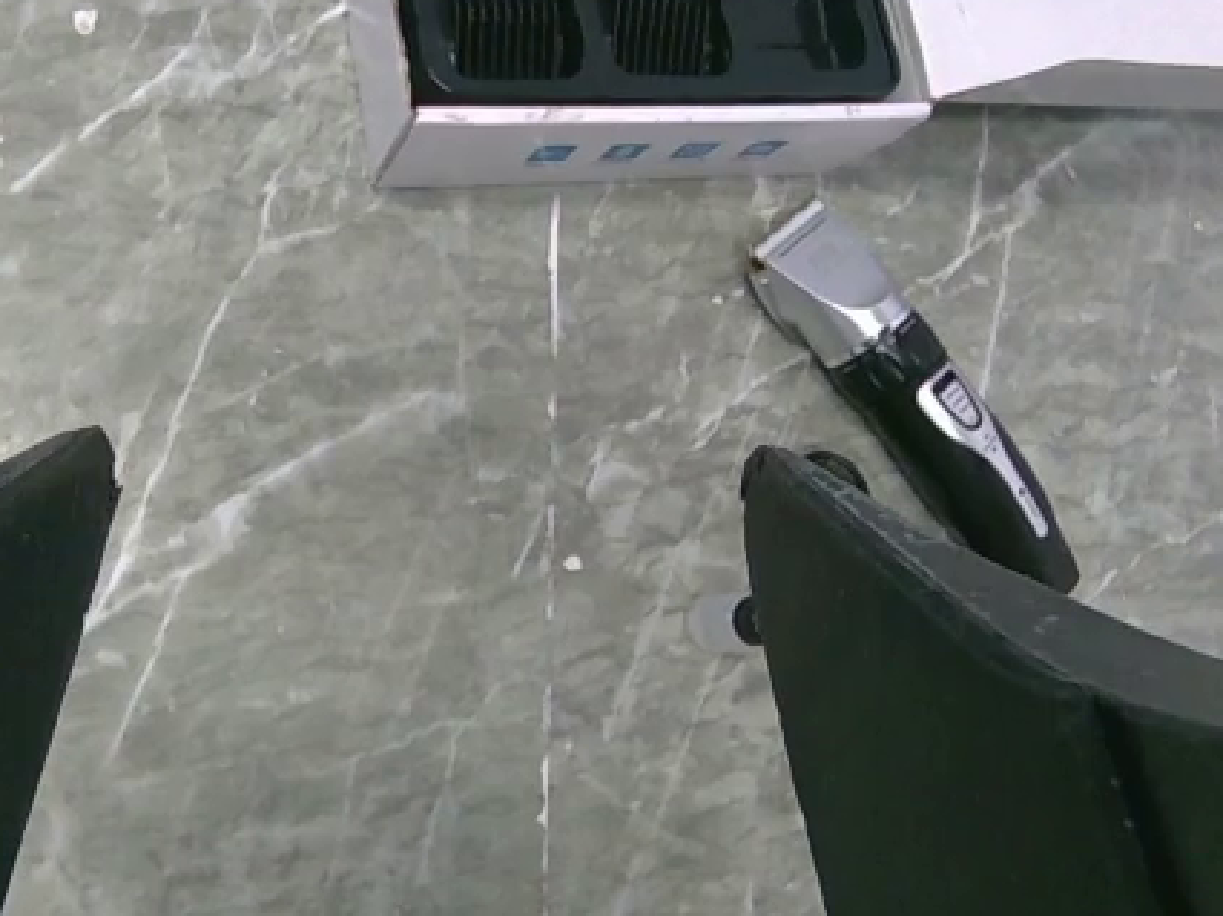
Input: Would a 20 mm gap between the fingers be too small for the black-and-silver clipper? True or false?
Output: true
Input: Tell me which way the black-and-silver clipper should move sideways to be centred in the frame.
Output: left
